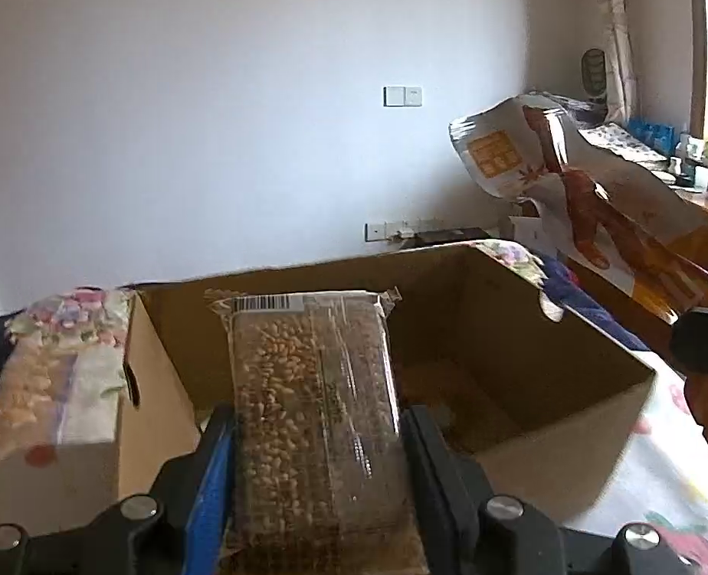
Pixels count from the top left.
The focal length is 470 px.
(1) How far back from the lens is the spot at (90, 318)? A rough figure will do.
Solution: 97 cm.
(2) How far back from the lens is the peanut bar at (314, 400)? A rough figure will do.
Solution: 11 cm.
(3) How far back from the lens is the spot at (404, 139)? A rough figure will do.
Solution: 194 cm.
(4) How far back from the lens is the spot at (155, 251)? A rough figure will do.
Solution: 185 cm.
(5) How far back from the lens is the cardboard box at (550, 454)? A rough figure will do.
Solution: 22 cm.
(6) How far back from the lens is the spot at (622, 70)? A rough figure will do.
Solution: 160 cm.
